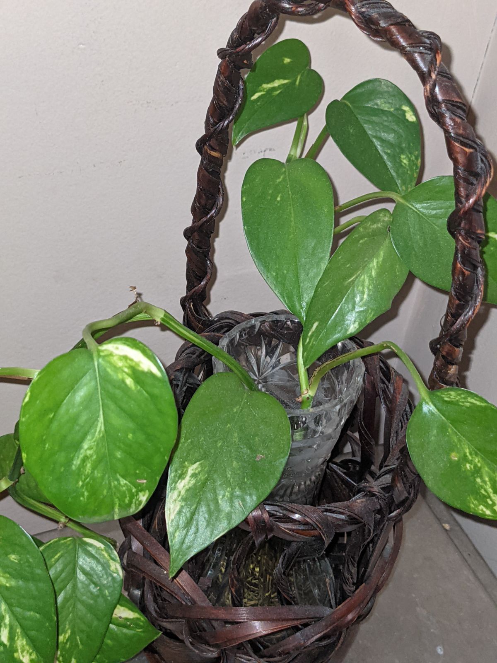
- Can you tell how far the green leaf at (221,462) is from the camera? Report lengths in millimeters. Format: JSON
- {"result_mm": 446}
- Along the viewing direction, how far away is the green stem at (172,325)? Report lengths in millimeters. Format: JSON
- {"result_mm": 446}
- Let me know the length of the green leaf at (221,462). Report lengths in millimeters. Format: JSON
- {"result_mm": 98}
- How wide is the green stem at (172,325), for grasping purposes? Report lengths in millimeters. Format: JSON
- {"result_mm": 6}
